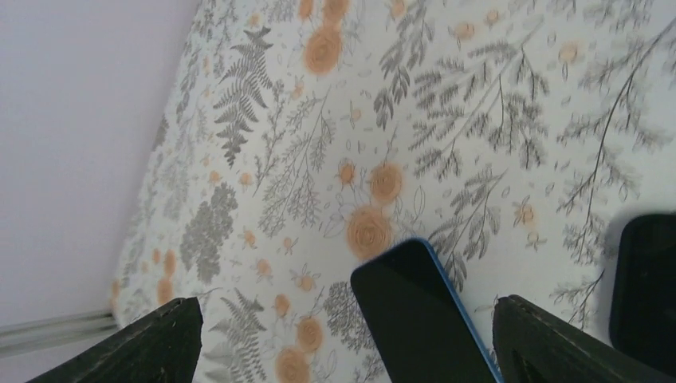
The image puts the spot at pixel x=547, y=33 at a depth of 20.5 cm.
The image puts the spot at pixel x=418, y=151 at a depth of 25.0 cm.
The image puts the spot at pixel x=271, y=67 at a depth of 35.7 cm.
